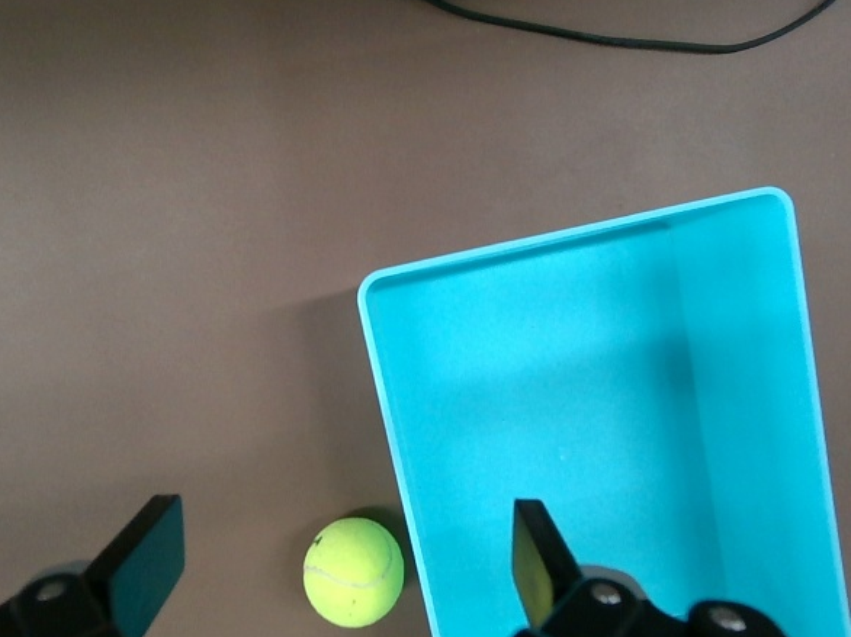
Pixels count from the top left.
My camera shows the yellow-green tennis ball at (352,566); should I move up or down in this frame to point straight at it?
Down.
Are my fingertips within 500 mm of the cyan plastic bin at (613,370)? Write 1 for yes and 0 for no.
1
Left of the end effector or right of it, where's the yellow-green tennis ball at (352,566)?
Left.
